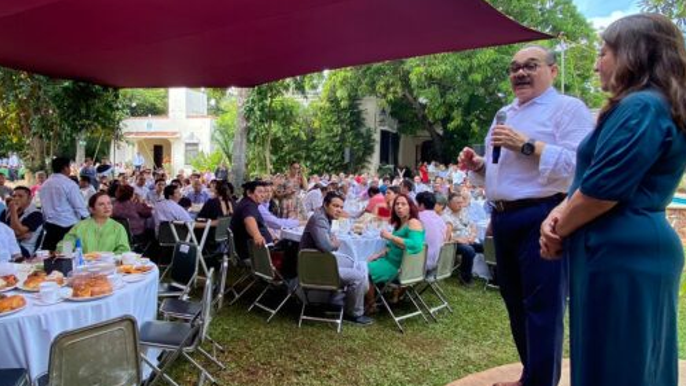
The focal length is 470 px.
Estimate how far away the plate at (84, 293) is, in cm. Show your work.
Opposite edges: (65, 291), (113, 291)
Physical size ~ 28.9 cm
Size in the image = 113 - 65 = 48 px
Depth = focal length * physical size / size in the image = 470 * 28.9 / 48 = 283.0 cm
